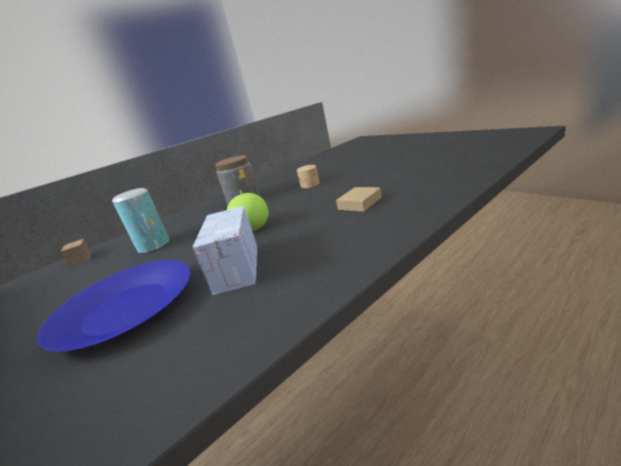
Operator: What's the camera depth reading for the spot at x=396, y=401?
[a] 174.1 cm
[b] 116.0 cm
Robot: b
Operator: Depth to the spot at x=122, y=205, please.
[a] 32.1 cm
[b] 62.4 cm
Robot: b
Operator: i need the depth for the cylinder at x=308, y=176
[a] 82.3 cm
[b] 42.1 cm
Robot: a
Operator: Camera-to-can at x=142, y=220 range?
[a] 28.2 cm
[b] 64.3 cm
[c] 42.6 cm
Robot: b
